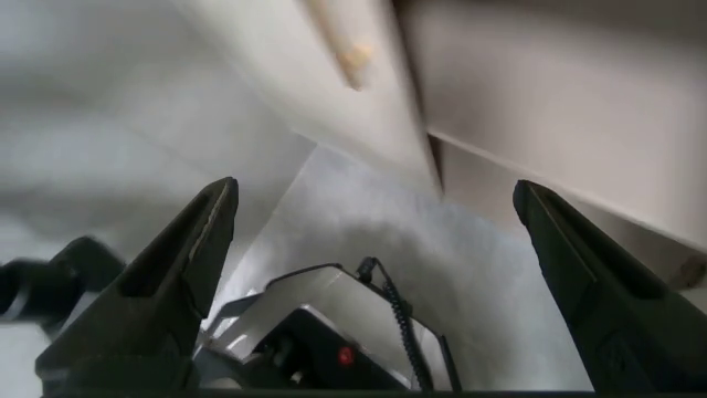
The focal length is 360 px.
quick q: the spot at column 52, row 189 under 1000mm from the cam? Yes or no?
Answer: yes
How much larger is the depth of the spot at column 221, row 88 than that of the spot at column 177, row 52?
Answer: Just about 96mm.
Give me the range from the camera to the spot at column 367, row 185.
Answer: 959mm from the camera.
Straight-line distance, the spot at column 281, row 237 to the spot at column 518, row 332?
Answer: roughly 643mm
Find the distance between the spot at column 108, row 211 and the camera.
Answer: Its depth is about 640mm.
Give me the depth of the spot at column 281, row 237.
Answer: The depth is 1043mm.
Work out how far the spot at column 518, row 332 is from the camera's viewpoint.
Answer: It's 735mm away.
